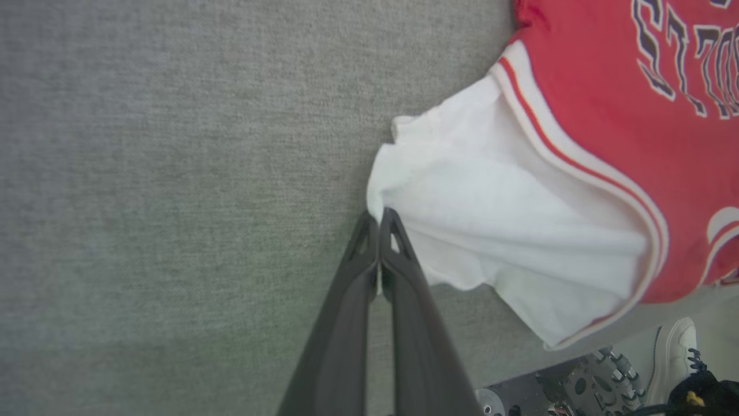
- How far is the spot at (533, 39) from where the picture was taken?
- I'd say 114 millimeters.
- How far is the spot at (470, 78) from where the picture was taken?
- I'd say 115 millimeters.
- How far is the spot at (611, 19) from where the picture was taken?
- I'd say 134 millimeters.
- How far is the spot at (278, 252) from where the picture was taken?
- I'd say 100 millimeters.
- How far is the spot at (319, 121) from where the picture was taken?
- I'd say 99 millimeters.
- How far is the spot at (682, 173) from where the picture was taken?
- I'd say 146 millimeters.
